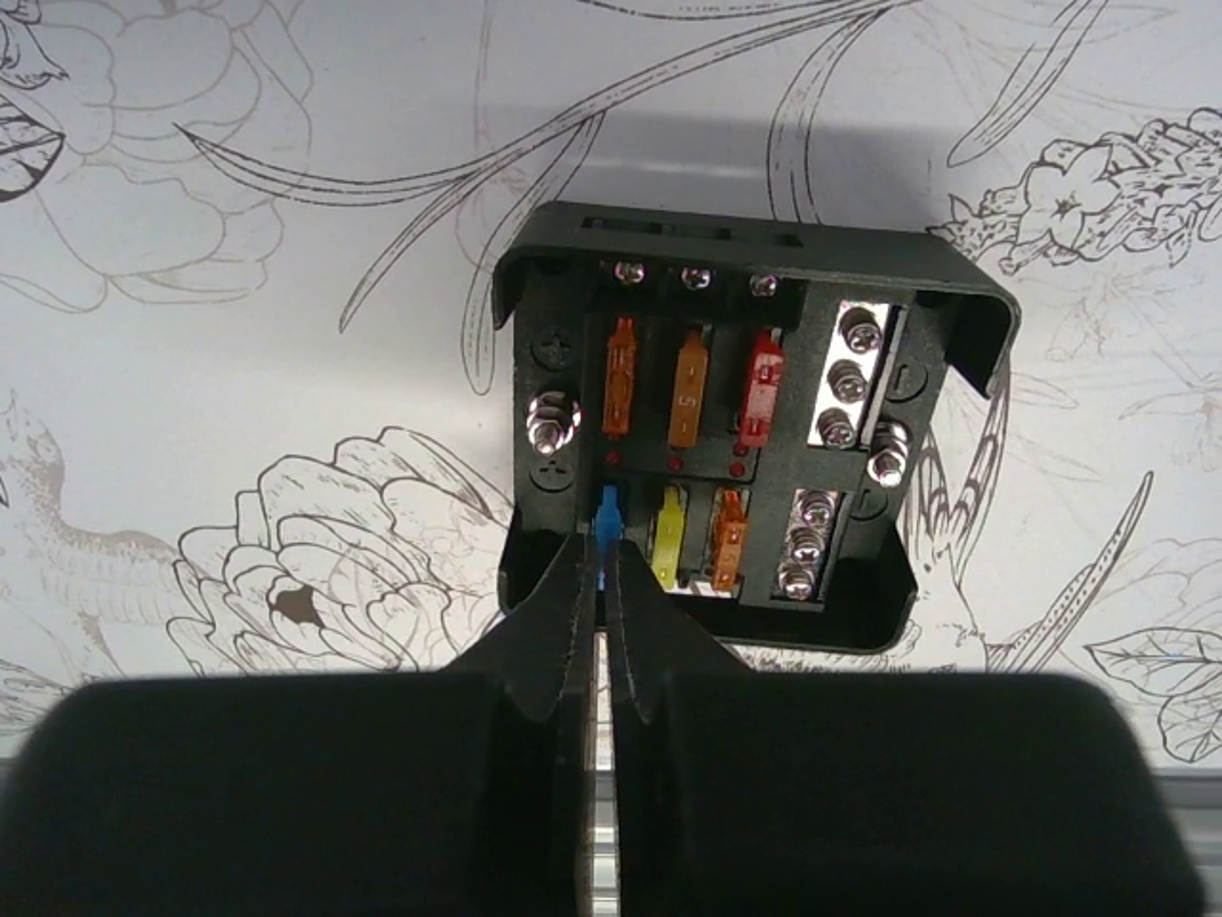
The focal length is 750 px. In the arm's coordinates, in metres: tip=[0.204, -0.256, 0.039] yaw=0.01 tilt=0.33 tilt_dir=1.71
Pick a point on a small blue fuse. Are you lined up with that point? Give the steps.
Small blue fuse: at (608, 512)
Spot straight below the gripper: (585, 515)
Offset right in the image ≈ 0.005 m
Offset up in the image ≈ 0.004 m
Image right, in the arm's axes = (cos(yaw), sin(yaw)) = (cos(0.01), sin(0.01)) = (1.000, 0.010)
Image up, in the arm's axes = (-sin(yaw), cos(yaw)) = (-0.010, 1.000)
Move = offset right × image right + offset up × image up = 0.005 × (1.000, 0.010) + 0.004 × (-0.010, 1.000) = (0.005, 0.004) m
New position = tip + move = (0.204, -0.256) + (0.005, 0.004) = (0.209, -0.252) m
Distance to move = √(0.005² + 0.004²) = 0.006 m
Lined up (within 0.02 m)? 0.006 < 0.02, so yes
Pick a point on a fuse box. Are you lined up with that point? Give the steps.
Fuse box: at (736, 442)
Spot straight below the gripper: (585, 515)
Offset right in the image ≈ 0.030 m
Offset up in the image ≈ 0.019 m
Image right, in the arm's axes = (cos(yaw), sin(yaw)) = (cos(0.01), sin(0.01)) = (1.000, 0.010)
Image up, in the arm's axes = (-sin(yaw), cos(yaw)) = (-0.010, 1.000)
Move = offset right × image right + offset up × image up = 0.030 × (1.000, 0.010) + 0.019 × (-0.010, 1.000) = (0.030, 0.019) m
New position = tip + move = (0.204, -0.256) + (0.030, 0.019) = (0.234, -0.237) m
Distance to move = √(0.030² + 0.019²) = 0.036 m
Lined up (within 0.02 m)? 0.036 ≥ 0.02, so no
